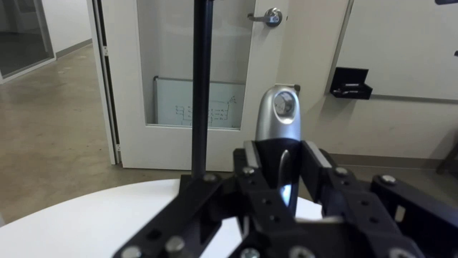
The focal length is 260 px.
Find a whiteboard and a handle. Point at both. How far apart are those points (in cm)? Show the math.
Whiteboard: at (172, 90), depth: about 172.3 cm
Handle: at (272, 18), depth: about 136.0 cm
Offset across the image: about 67.7 cm
Depth offset = 172.3 - 136.0 = 36.3 cm
Total distance = sqrt(offset across the image^2 + depth offset^2) = sqrt(67.7^2 + 36.3^2) = 76.8 cm
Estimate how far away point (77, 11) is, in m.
4.052
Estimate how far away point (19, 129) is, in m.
2.219
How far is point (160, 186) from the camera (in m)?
0.566
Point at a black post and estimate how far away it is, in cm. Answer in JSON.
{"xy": [199, 87], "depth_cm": 45.7}
